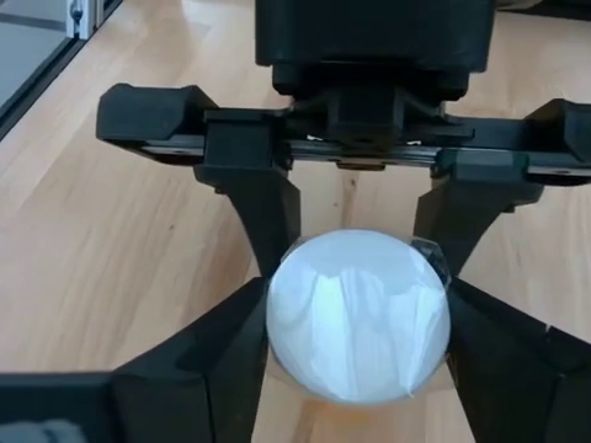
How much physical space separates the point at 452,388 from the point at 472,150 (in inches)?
4.16

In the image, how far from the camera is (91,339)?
0.189 metres

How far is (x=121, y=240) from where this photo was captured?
0.717 feet

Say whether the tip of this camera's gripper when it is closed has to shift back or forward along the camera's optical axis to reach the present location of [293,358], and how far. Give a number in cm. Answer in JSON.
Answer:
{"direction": "back", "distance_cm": 2.1}

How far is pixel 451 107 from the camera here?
26.8 cm

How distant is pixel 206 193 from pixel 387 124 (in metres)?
0.147

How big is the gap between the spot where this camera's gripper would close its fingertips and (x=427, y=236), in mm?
42

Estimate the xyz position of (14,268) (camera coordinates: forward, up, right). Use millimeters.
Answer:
(211, -25, -146)

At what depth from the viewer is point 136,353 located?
18.4cm

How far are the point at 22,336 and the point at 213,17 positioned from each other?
277 mm

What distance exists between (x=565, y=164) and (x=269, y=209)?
93 millimetres

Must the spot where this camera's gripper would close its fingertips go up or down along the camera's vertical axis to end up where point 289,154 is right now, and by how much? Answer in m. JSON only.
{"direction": "up", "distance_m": 0.043}

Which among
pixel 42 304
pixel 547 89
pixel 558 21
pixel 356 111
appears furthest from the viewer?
pixel 558 21

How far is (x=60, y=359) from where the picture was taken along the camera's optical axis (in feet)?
0.604

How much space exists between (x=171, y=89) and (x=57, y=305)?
0.440ft

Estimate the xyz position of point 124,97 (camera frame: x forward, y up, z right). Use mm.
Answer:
(128, 39, -54)

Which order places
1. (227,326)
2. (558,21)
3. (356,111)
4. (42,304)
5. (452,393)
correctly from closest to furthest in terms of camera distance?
(227,326), (356,111), (452,393), (42,304), (558,21)

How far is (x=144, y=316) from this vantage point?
194 millimetres

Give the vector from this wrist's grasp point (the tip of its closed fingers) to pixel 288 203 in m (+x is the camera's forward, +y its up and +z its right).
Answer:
(0.031, 0.025, -0.017)

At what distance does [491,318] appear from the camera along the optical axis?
7.6cm

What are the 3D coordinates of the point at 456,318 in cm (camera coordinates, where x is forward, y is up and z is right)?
(8.9, -2.2, 3.7)

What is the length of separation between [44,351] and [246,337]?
0.505 ft

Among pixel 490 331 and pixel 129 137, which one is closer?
pixel 490 331

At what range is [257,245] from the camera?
0.141 m

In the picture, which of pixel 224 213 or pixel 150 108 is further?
pixel 224 213

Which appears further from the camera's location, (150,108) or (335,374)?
(150,108)

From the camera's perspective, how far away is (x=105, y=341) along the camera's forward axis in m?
0.188
